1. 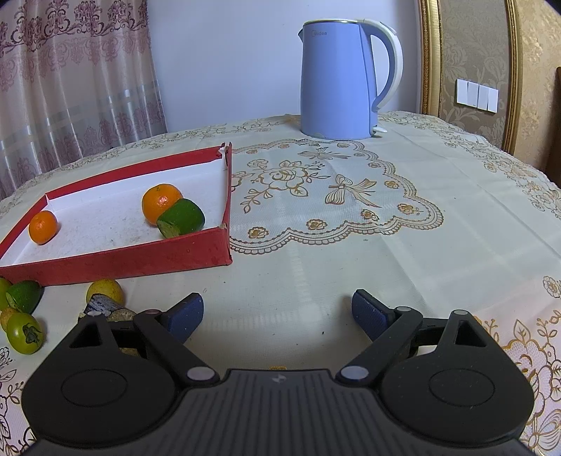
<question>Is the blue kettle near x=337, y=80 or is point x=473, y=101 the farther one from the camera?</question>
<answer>point x=473, y=101</answer>
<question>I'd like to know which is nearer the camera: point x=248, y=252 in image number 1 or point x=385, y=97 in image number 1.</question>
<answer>point x=248, y=252 in image number 1</answer>
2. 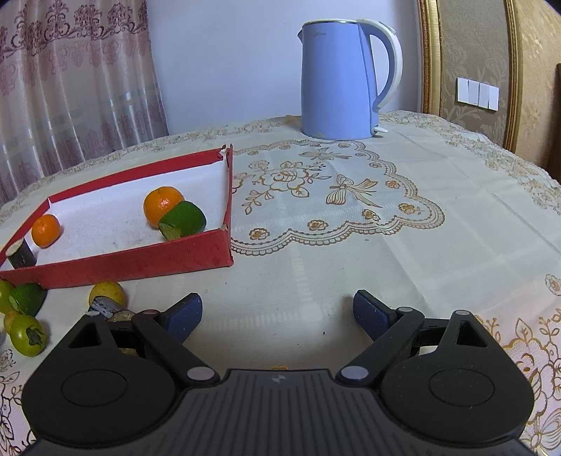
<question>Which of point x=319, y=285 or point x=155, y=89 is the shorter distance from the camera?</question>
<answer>point x=319, y=285</answer>
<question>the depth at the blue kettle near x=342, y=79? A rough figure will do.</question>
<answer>approx. 378 mm</answer>
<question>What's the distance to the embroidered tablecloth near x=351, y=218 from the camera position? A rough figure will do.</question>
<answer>approx. 231 mm</answer>
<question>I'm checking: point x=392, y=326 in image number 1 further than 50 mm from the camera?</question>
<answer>yes</answer>
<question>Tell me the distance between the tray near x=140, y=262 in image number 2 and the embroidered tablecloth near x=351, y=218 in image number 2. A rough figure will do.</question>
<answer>approx. 180 mm</answer>
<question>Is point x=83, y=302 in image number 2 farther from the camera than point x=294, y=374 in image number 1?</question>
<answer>yes</answer>
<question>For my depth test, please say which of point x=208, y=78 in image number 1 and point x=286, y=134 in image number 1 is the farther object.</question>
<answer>point x=208, y=78 in image number 1</answer>
